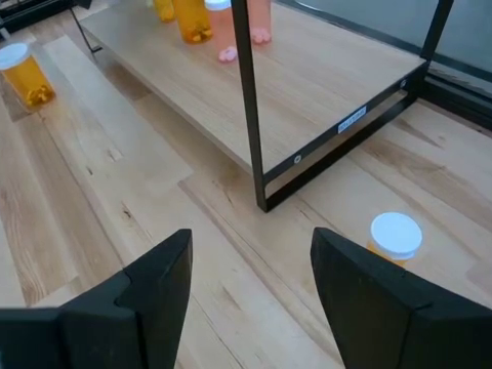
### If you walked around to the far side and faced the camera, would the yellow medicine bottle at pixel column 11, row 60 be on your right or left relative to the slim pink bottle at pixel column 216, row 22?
Right

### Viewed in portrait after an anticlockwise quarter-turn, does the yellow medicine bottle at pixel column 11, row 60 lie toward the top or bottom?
Bottom

